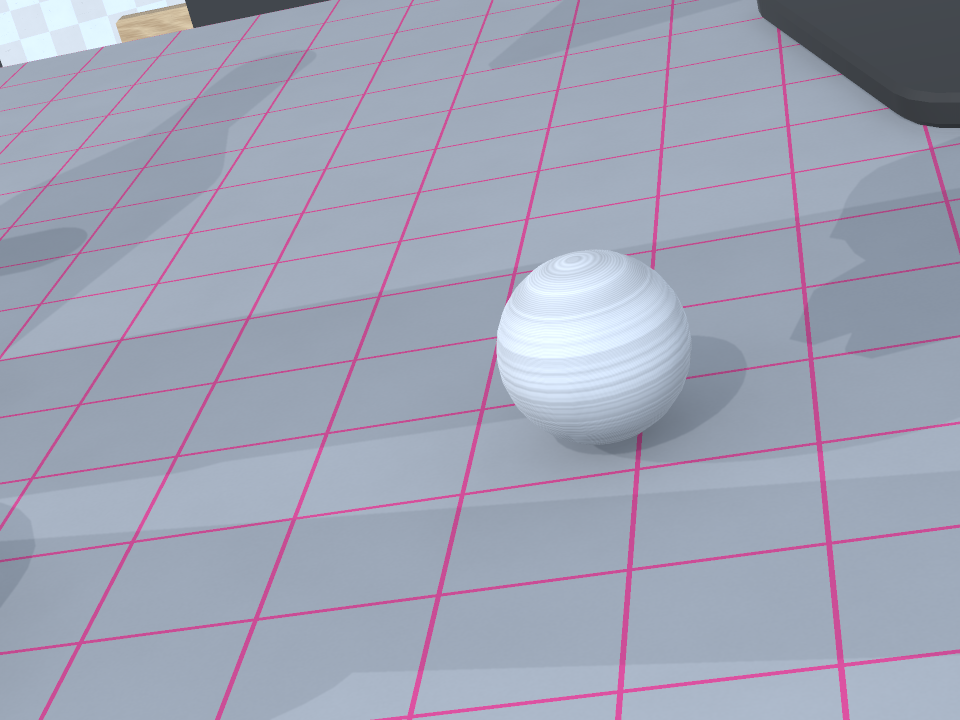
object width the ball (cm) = 3.9
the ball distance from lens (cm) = 35.7
